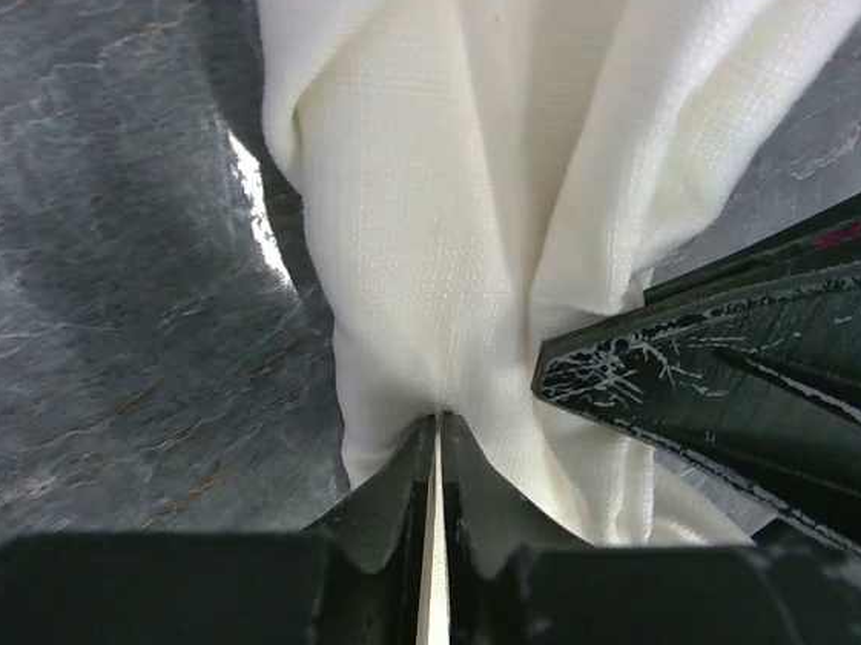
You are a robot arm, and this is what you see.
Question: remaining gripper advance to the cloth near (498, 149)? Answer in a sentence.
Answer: Moving straight along its axis, the tool tip reaches the level of the cloth near (498, 149) after 3.2 cm.

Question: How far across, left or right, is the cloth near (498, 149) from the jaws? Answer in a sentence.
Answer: The side offset from the fingertips to the cloth near (498, 149) works out to 1.3 cm right.

